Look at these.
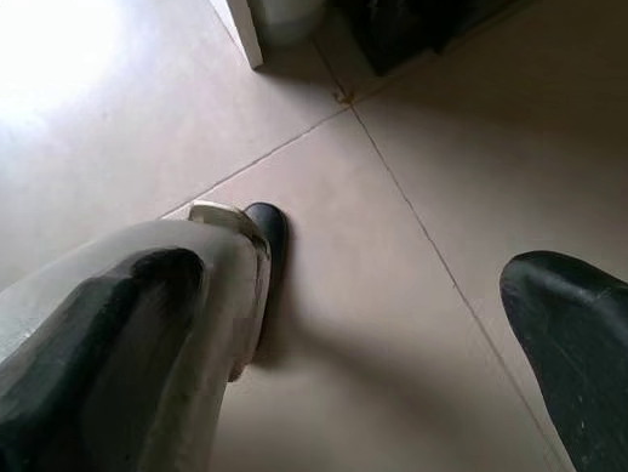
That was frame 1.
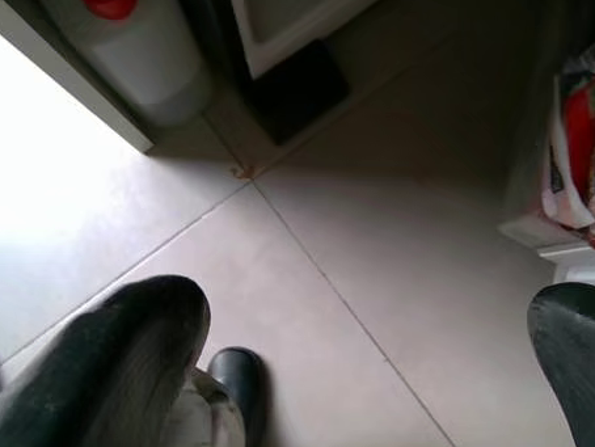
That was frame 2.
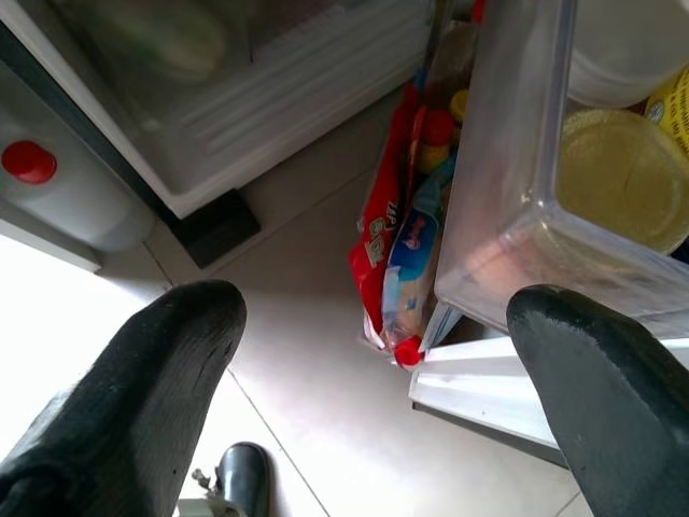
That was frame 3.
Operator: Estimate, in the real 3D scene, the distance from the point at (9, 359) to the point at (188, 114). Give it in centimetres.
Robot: 44.6 centimetres
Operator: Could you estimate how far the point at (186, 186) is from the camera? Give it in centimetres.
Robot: 60.4 centimetres
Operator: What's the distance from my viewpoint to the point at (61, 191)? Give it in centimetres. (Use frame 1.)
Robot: 64.5 centimetres
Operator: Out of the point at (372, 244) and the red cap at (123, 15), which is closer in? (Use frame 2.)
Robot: the red cap at (123, 15)
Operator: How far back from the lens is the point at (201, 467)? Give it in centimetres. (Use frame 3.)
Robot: 60.8 centimetres
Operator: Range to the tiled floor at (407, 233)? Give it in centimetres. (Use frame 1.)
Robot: 63.8 centimetres
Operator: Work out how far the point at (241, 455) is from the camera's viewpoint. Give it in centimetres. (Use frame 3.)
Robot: 59.6 centimetres
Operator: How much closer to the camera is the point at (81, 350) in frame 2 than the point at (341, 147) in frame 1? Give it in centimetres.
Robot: 56.7 centimetres
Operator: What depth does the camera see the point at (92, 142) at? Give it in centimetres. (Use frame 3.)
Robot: 43.6 centimetres
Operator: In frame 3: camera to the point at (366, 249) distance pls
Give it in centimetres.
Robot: 43.7 centimetres
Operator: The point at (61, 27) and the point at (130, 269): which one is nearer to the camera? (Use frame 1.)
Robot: the point at (130, 269)
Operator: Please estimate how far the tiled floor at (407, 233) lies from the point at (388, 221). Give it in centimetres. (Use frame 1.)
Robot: 3.0 centimetres
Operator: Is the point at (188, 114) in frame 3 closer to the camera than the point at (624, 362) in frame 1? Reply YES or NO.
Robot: NO
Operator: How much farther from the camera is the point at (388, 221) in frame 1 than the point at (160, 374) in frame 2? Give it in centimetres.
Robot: 55.6 centimetres
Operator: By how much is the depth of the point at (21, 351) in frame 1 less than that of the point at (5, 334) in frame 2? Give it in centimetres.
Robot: 59.2 centimetres
